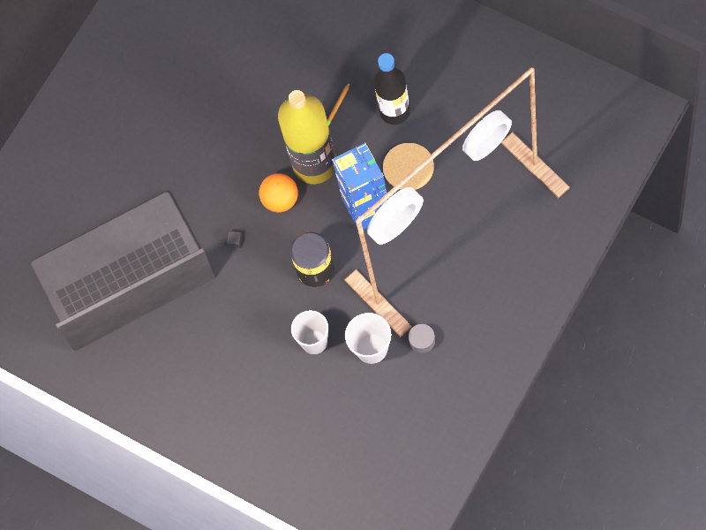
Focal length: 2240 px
Looking through the camera, the bottle at pixel (391,92) is about four hundred twenty-seven centimetres away.
Between the cube at pixel (234,239) and the coaster at pixel (406,162), the distance is thirty-seven centimetres.
Measured from the camera, the can at pixel (312,259) is four hundred twenty centimetres away.
A string stretched from the can at pixel (312,259) to the bottle at pixel (391,92) would measure thirty-six centimetres.
The vector from the point at (111,322) to the point at (108,269) has a length of thirteen centimetres.
